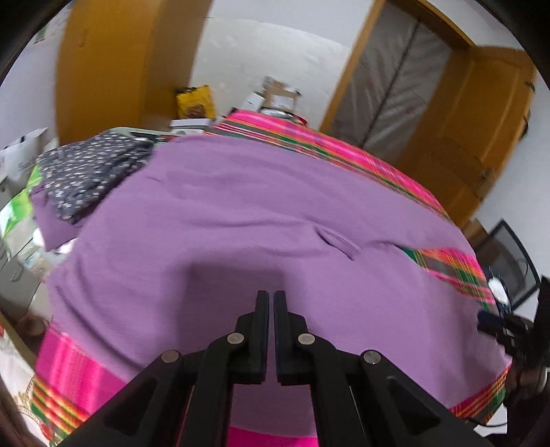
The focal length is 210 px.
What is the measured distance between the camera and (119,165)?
0.29 m

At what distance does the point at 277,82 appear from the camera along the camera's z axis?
39.96 inches

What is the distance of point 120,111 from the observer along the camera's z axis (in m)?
0.68

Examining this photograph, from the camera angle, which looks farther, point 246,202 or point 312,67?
point 312,67

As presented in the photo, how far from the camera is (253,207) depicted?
0.22 m

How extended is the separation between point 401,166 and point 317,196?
5.684ft

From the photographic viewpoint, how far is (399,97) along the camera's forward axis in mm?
1188

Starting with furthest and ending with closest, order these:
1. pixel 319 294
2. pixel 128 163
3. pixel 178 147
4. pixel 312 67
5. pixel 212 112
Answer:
1. pixel 212 112
2. pixel 312 67
3. pixel 128 163
4. pixel 178 147
5. pixel 319 294

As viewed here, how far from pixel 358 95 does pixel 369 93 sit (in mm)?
103

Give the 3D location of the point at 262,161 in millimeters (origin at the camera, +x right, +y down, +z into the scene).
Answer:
(-16, -119, 298)

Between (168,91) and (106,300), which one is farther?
(168,91)

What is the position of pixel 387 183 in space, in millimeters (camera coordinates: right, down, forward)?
(295, -148, 468)

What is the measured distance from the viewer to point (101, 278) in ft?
0.38

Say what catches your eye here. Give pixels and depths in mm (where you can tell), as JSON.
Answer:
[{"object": "purple garment", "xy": [240, 220], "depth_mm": 201}, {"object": "small slit", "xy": [338, 242], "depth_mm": 215}, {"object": "yellow bag", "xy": [194, 101], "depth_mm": 1028}, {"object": "dark flowered cloth", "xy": [85, 172]}, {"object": "wooden door", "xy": [481, 120]}]

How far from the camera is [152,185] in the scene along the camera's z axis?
0.19 m

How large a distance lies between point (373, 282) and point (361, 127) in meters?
1.72

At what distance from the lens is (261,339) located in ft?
0.26

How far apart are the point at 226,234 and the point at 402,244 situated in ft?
0.79
